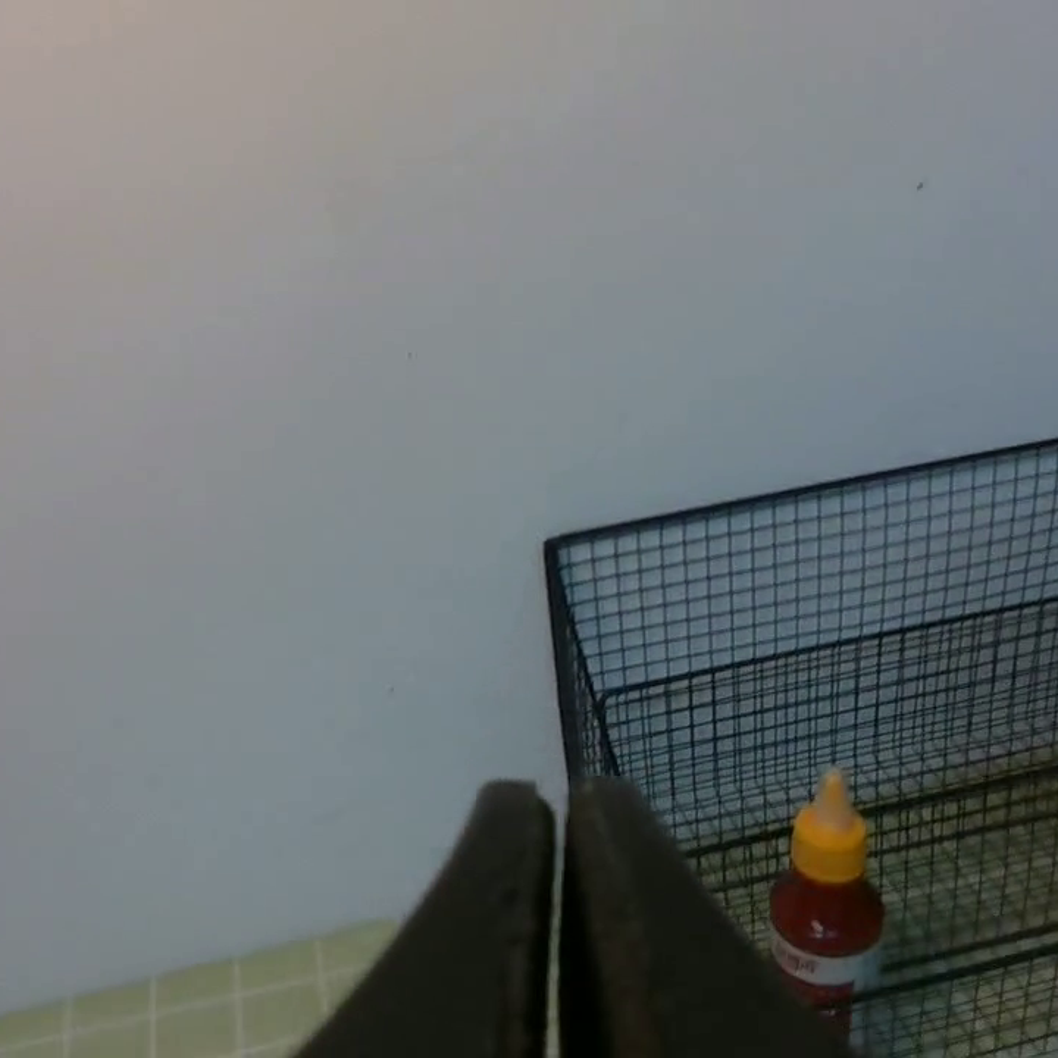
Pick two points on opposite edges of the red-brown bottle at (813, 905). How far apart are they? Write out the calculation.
Actual span ≈ 5.2 cm
Endpoints: (770, 905), (882, 905)
Span in pixels = 882 − 770 = 112 px
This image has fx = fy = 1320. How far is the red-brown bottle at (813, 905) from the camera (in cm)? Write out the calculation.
Distance = focal length × actual span / span in pixels = 1320 × 5.2 / 112 = 61.3 cm
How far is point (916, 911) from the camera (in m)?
0.77
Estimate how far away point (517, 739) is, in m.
0.76
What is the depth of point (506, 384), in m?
0.64
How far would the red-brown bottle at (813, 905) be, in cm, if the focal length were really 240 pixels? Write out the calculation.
Distance = focal length × actual span / span in pixels = 240 × 5.2 / 112 = 11.1 cm
